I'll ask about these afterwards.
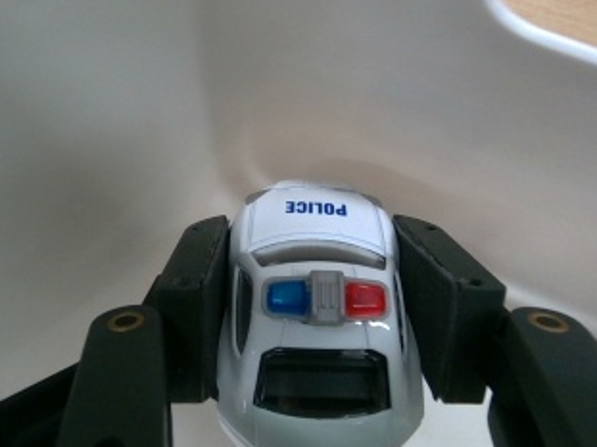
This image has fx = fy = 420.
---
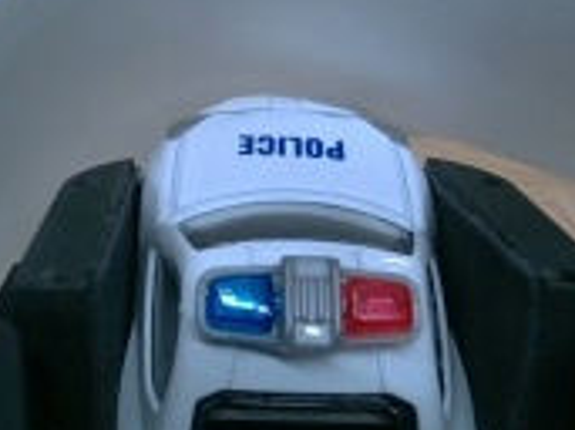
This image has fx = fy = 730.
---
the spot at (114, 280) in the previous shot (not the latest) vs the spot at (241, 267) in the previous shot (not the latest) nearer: spot at (241, 267) in the previous shot (not the latest)
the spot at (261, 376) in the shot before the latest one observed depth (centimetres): 7
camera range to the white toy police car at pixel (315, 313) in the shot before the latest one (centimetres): 7
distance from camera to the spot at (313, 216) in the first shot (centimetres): 9
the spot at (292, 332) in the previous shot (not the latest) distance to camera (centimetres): 7
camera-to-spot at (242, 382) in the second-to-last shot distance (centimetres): 7
